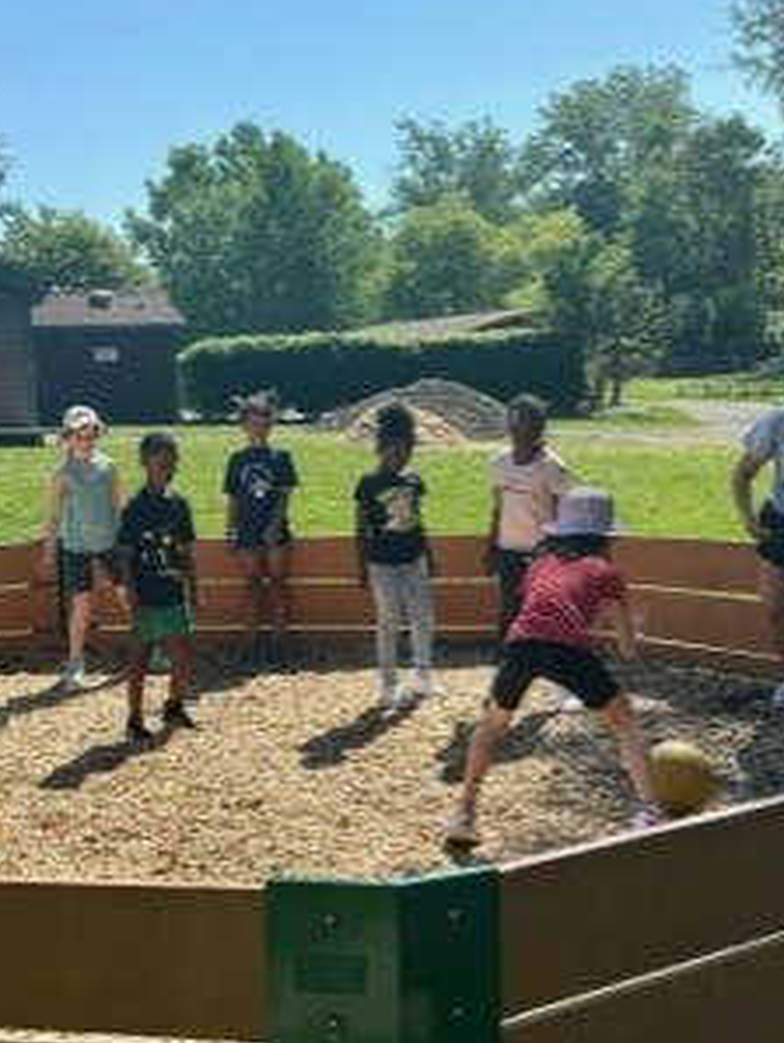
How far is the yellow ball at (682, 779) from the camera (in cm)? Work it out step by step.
Edges: (681, 740), (681, 818)
Real size: about 32.3 cm
Size in pixels = 818 - 740 = 78 px
Focal length: about 2020 px
Depth = focal length * real size / size in pixels = 2020 * 32.3 / 78 = 836.5 cm
